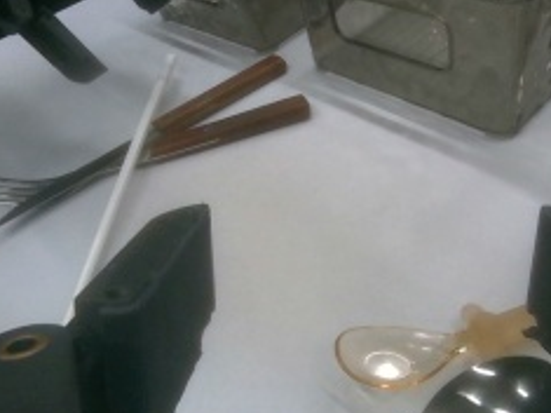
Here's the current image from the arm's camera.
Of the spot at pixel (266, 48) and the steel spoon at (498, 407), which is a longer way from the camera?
The spot at pixel (266, 48)
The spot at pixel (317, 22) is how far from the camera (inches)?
Around 12.3 inches
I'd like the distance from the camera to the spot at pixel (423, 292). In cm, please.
Around 20.8 centimeters
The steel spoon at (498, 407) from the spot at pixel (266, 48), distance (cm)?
Around 29.5 centimeters
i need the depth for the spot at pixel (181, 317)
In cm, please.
Around 8.3 centimeters
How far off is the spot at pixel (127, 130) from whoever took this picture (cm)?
Around 35.0 centimeters
